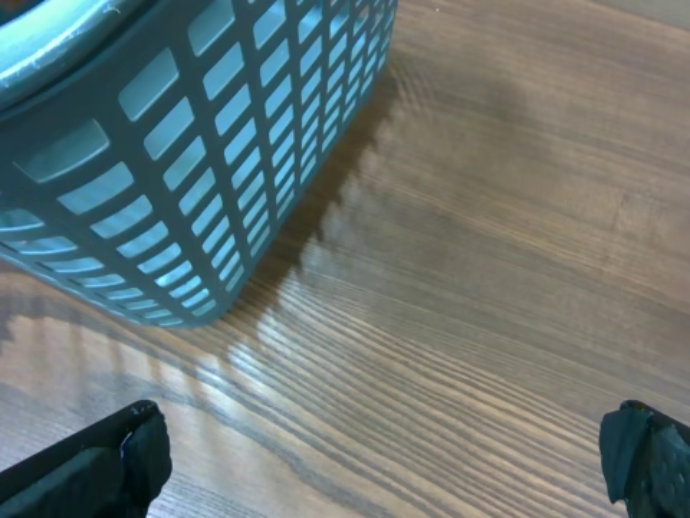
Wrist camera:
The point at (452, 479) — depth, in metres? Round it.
0.32 m.
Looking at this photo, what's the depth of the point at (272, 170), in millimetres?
301 mm.
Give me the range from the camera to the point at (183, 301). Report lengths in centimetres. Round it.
30 cm.
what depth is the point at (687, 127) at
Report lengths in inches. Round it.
18 in.
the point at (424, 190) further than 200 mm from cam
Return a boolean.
True
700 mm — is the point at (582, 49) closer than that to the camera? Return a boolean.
True
